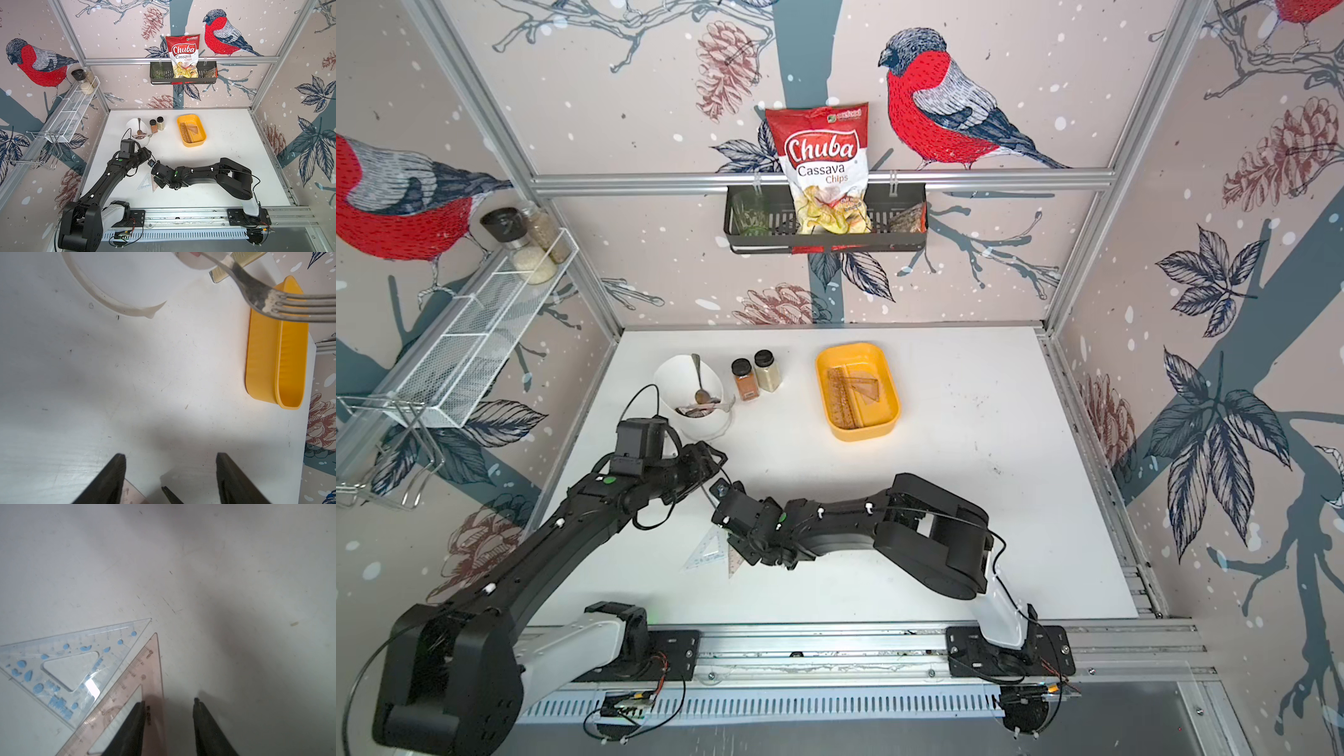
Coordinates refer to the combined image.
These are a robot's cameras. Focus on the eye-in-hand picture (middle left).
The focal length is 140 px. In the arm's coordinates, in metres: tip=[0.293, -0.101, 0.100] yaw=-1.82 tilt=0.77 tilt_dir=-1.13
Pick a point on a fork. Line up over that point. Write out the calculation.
Fork: pixel (302, 304)
Where the gripper would land: (126, 423)
Gap right in the image ≈ 0.063 m
Gap up in the image ≈ 0.092 m
Image right, in the arm's axes = (cos(yaw), sin(yaw)) = (cos(-1.82), sin(-1.82)) = (-0.247, -0.969)
Image up, in the arm's axes = (-sin(yaw), cos(yaw)) = (0.969, -0.247)
Move = gap right * image right + gap up * image up = 0.063 * (-0.247, -0.969) + 0.092 * (0.969, -0.247) = (0.074, -0.084) m
Target = tip + move = (0.293, -0.101) + (0.074, -0.084) = (0.367, -0.185) m
Distance to move = sqrt(0.074^2 + (-0.084)^2) = 0.112 m
Lined up before moving (within 0.02 m)? 0.112 >= 0.02, so no
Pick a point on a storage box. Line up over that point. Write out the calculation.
Storage box: pixel (261, 363)
Where the gripper would land: (126, 423)
Gap right in the image ≈ 0.244 m
Gap up in the image ≈ 0.072 m
Image right, in the arm's axes = (cos(yaw), sin(yaw)) = (cos(-1.82), sin(-1.82)) = (-0.247, -0.969)
Image up, in the arm's axes = (-sin(yaw), cos(yaw)) = (0.969, -0.247)
Move = gap right * image right + gap up * image up = 0.244 * (-0.247, -0.969) + 0.072 * (0.969, -0.247) = (0.010, -0.254) m
Target = tip + move = (0.293, -0.101) + (0.010, -0.254) = (0.303, -0.355) m
Distance to move = sqrt(0.010^2 + (-0.254)^2) = 0.254 m
Lined up before moving (within 0.02 m)? 0.254 >= 0.02, so no
